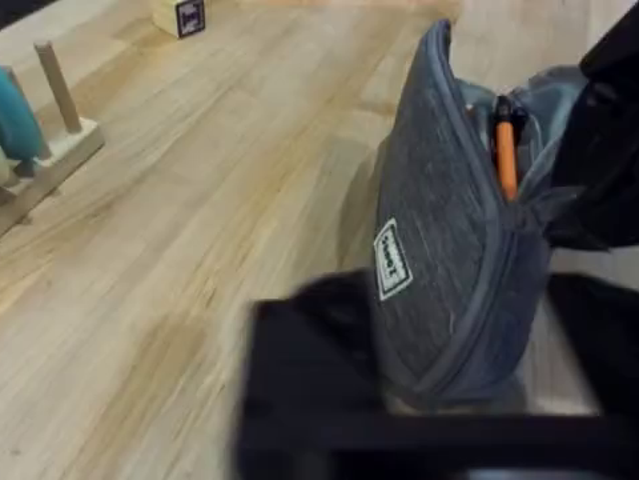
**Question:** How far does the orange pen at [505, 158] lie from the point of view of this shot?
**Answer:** 29.8 cm

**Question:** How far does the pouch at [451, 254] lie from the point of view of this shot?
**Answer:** 19.6 cm

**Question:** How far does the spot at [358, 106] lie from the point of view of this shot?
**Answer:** 38.0 cm

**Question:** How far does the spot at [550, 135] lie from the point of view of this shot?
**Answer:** 29.3 cm

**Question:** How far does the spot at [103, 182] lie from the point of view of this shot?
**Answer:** 30.0 cm

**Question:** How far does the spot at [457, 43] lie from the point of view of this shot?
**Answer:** 46.4 cm

